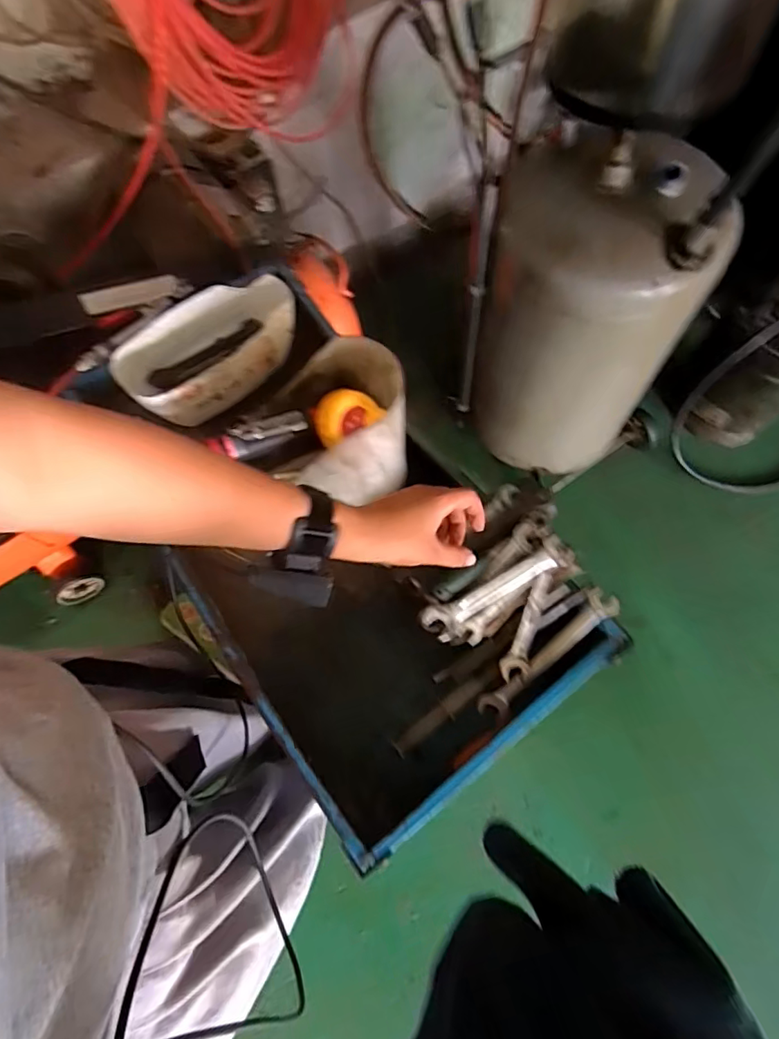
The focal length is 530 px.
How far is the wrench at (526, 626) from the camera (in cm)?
57.1
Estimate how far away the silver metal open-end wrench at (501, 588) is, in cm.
56.2
